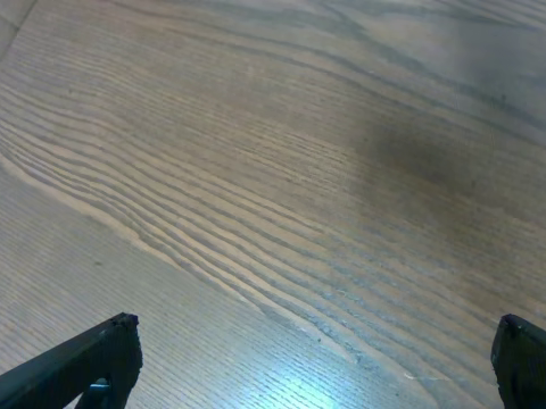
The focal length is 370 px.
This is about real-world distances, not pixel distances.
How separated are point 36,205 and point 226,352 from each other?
23.5 centimetres

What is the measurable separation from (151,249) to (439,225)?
0.234 metres

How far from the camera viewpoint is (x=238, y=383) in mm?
279

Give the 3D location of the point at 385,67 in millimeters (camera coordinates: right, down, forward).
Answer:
(94, -114, 300)

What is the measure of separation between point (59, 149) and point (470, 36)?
0.387m

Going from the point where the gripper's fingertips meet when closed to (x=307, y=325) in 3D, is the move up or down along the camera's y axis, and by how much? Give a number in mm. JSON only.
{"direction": "down", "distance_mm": 56}

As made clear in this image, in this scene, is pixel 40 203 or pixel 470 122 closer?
pixel 470 122

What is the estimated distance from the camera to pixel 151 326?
12.17 inches

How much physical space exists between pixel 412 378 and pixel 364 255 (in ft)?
0.298

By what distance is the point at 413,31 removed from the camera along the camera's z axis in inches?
11.79

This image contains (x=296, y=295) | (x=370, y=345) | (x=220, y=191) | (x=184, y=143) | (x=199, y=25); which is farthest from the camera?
(x=199, y=25)

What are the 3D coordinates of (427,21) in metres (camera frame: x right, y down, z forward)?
(0.130, -0.155, 0.298)

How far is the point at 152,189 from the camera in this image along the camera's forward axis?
338 mm

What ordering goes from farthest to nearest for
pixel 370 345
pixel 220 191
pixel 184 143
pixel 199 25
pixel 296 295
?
pixel 199 25, pixel 184 143, pixel 220 191, pixel 296 295, pixel 370 345

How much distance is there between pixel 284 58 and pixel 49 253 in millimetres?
276

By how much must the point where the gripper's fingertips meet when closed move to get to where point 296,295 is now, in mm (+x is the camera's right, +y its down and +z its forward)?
(9, 36, 186)

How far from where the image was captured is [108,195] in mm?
350

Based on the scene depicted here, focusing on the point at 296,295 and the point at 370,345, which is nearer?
the point at 370,345

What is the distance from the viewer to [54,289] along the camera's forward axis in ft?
1.128

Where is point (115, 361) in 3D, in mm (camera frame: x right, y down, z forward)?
(-36, 37, 89)

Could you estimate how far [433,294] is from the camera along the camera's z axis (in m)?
0.252

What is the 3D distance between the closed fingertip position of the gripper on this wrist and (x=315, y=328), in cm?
18.7

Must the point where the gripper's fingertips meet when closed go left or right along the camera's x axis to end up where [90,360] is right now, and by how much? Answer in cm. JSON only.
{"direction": "left", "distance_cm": 4.7}

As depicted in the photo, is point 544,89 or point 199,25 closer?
point 544,89

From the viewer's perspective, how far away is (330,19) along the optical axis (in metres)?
0.325

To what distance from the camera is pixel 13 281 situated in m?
0.358
